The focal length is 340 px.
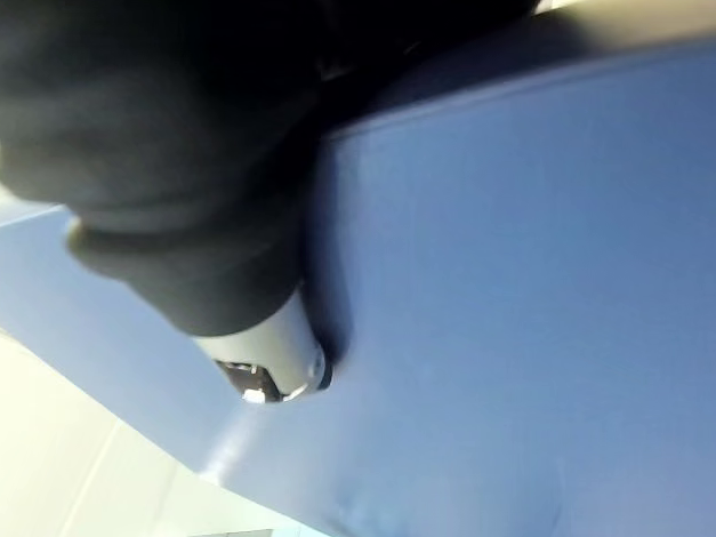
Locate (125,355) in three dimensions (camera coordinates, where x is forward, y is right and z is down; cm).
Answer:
(14.5, -10.1, 3.8)

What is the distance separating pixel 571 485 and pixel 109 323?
0.167 m

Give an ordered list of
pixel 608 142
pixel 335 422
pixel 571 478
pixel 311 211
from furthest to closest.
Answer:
pixel 335 422, pixel 571 478, pixel 311 211, pixel 608 142

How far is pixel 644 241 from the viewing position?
5.7 cm

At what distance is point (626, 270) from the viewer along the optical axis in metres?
0.061

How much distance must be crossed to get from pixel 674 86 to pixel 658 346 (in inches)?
1.89

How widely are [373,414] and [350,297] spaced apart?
48 millimetres

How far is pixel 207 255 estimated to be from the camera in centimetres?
6.5

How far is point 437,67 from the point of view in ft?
0.207

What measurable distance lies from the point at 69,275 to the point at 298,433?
0.101 m

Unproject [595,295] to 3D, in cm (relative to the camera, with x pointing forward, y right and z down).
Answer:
(6.5, 4.4, 0.5)

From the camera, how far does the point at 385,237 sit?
7.1 centimetres

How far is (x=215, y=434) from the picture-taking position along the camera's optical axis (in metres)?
0.166

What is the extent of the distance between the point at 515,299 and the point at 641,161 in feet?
0.099

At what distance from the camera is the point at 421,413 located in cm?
10.2

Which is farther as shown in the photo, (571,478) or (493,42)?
(571,478)

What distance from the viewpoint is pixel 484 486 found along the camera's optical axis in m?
0.115

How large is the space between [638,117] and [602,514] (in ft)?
0.385

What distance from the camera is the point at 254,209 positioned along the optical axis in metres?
0.063

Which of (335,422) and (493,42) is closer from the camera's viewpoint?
(493,42)

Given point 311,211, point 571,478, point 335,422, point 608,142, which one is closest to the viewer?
point 608,142

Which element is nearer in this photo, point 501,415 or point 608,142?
point 608,142

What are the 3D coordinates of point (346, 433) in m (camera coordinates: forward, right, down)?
(0.122, -0.004, 0.060)
